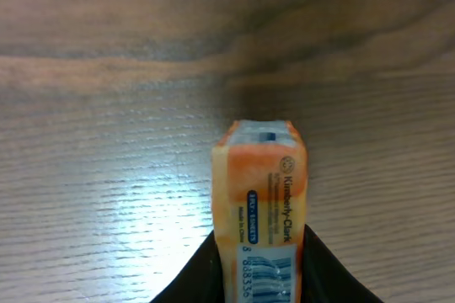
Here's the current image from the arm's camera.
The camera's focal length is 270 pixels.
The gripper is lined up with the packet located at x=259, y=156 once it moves 0.2cm to the right and 4.2cm up.
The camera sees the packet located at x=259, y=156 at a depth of 6.7cm.
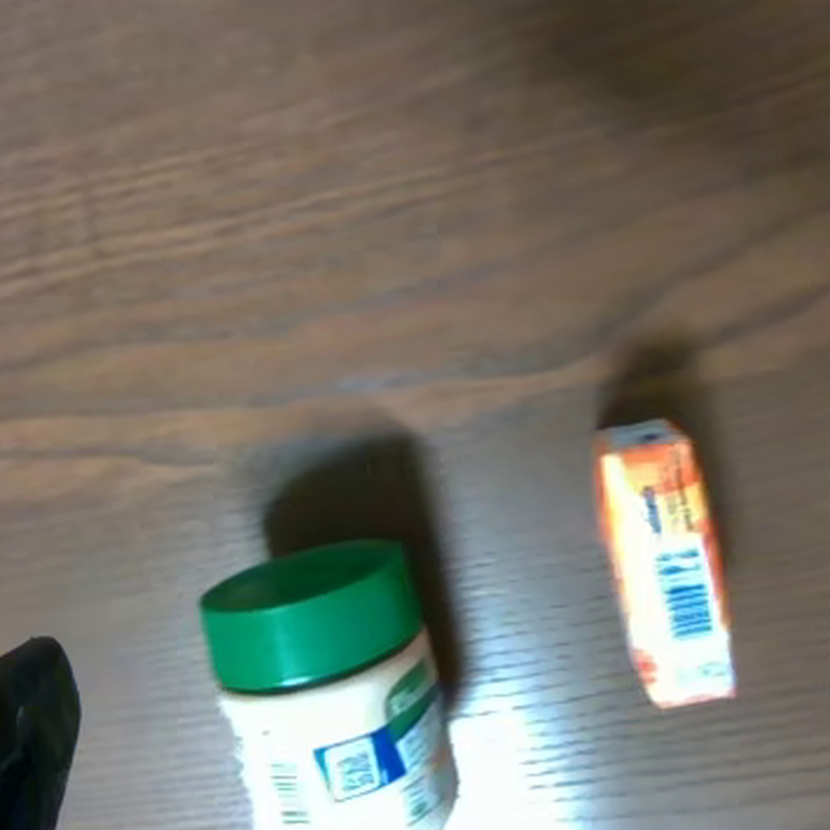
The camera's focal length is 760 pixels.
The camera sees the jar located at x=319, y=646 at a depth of 20.8cm.
